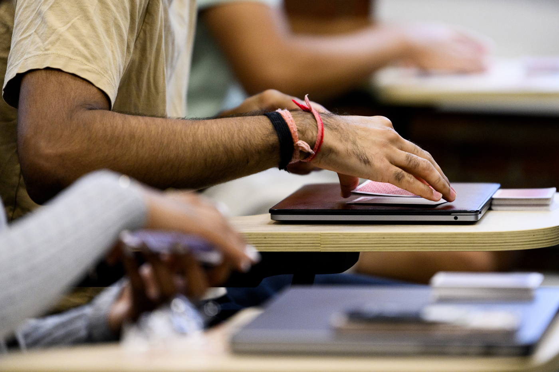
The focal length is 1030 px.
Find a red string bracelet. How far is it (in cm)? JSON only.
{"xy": [318, 124], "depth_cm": 106.6}
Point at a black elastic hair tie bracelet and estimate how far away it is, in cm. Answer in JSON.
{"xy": [282, 138], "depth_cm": 106.5}
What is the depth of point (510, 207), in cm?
108.0
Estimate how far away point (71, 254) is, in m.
0.743
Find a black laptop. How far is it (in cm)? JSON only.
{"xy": [348, 211], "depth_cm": 101.2}
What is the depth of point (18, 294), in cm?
72.9
